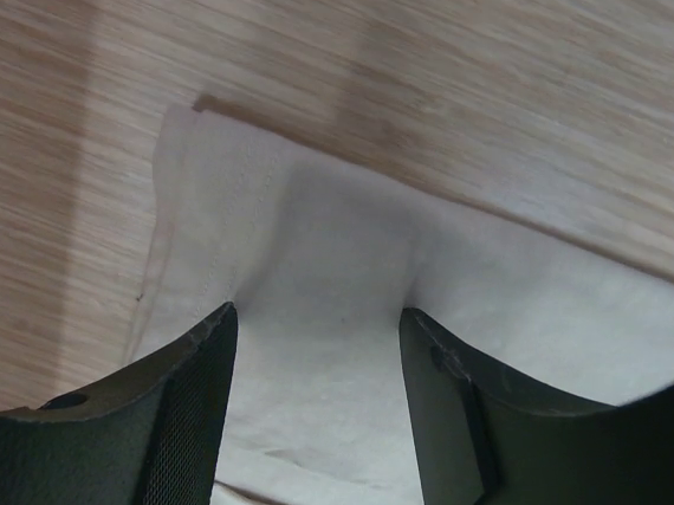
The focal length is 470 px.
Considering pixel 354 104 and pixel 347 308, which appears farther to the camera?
pixel 347 308

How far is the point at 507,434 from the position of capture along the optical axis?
65 millimetres

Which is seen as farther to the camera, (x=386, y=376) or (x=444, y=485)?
(x=386, y=376)

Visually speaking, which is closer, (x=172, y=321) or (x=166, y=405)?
(x=166, y=405)

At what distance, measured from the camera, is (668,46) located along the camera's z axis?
11.7 centimetres

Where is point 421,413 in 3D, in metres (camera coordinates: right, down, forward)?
(0.022, 0.042, 0.120)

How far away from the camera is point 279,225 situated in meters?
0.14

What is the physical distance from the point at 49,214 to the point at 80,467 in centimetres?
12.0

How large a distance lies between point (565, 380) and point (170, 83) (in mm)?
156

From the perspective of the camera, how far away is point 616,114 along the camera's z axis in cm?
12.3

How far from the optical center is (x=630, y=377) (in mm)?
153

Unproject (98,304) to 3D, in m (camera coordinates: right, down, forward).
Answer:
(-0.083, 0.018, 0.160)

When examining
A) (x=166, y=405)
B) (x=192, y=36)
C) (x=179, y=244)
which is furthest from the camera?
(x=179, y=244)

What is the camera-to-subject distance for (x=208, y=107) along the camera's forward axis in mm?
130

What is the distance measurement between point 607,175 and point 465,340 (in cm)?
6.5

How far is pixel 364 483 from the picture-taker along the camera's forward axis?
182 millimetres

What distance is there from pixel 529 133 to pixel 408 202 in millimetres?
37

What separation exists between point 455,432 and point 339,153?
0.261 feet

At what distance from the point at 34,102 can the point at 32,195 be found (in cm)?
3.0

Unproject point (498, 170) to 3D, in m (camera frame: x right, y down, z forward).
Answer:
(0.045, -0.023, 0.131)

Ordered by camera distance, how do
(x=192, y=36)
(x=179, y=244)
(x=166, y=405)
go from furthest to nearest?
(x=179, y=244), (x=192, y=36), (x=166, y=405)

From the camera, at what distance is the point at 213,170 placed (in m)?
0.14

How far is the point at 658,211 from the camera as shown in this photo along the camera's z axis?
5.19 inches
